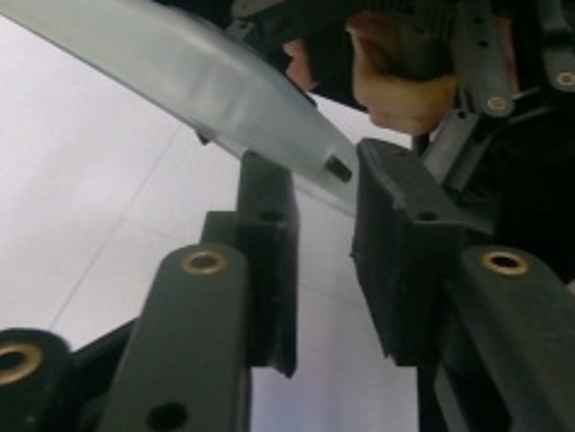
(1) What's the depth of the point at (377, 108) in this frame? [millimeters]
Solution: 251 mm.
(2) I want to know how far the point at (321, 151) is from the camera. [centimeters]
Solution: 14.0 cm.
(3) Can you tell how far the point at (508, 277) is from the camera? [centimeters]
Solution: 7.6 cm.
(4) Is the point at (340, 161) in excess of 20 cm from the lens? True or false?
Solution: False.
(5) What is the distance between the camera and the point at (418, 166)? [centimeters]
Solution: 10.5 cm.
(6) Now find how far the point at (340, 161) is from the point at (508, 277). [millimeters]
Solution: 74 mm.
